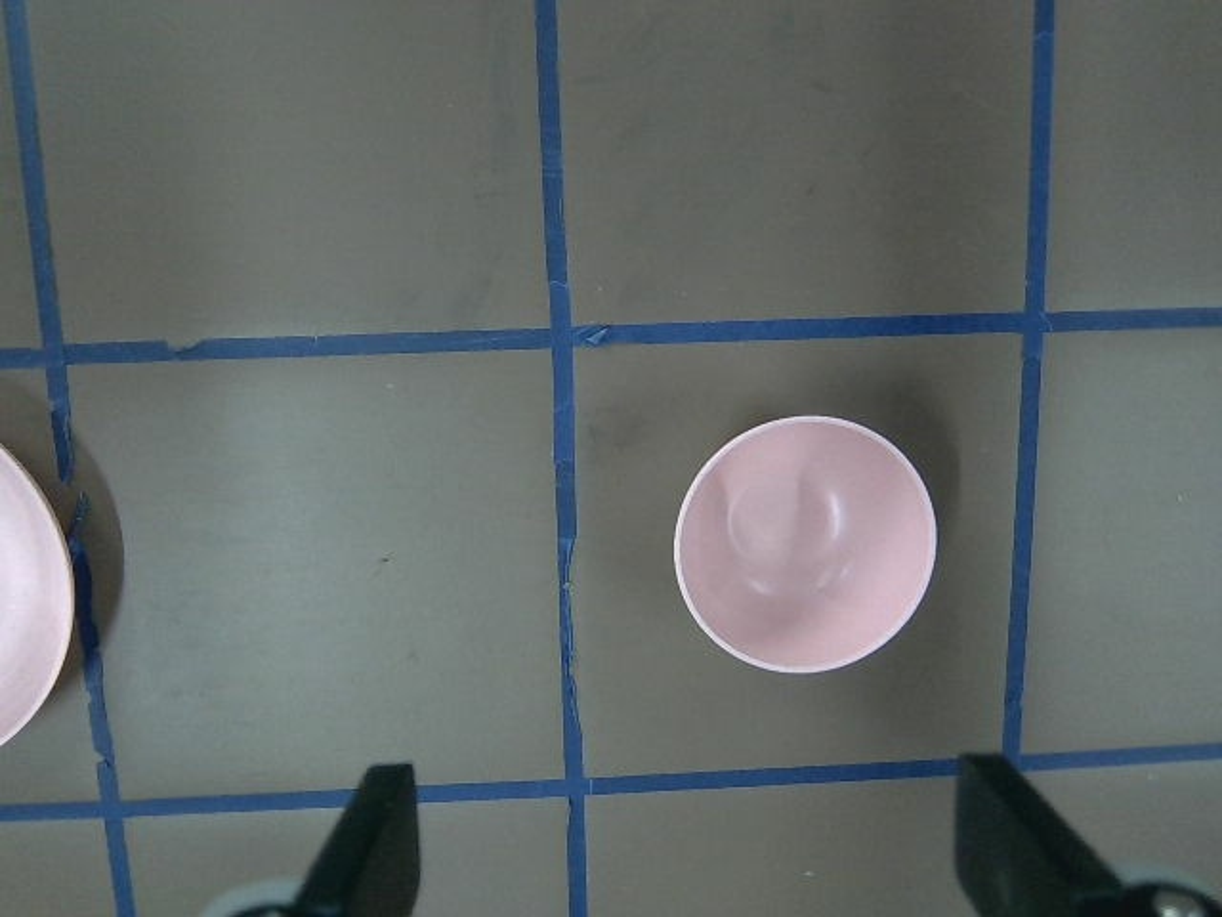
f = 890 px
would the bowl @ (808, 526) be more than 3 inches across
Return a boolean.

True

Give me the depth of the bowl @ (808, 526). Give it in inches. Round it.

18 inches.

